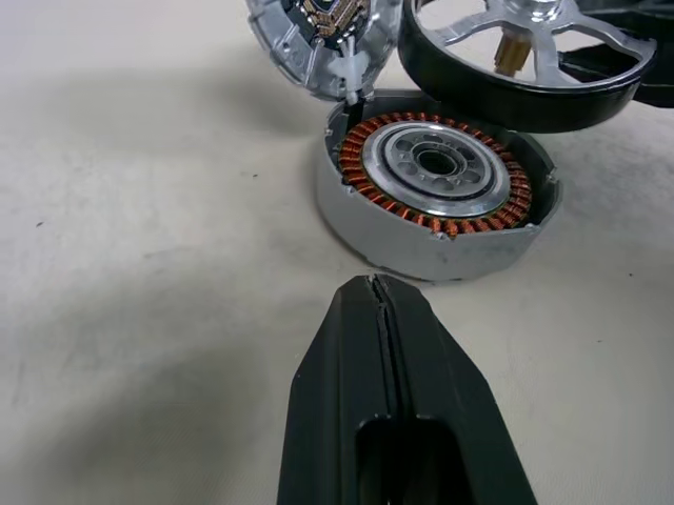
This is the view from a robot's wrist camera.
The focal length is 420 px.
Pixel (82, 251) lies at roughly 143 millimeters from the camera.
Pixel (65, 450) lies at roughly 104 millimeters from the camera.
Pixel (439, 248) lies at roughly 140 millimeters from the camera.
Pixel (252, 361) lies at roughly 125 millimeters from the camera.
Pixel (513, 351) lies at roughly 136 millimeters from the camera.
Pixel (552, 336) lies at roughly 142 millimeters from the camera.
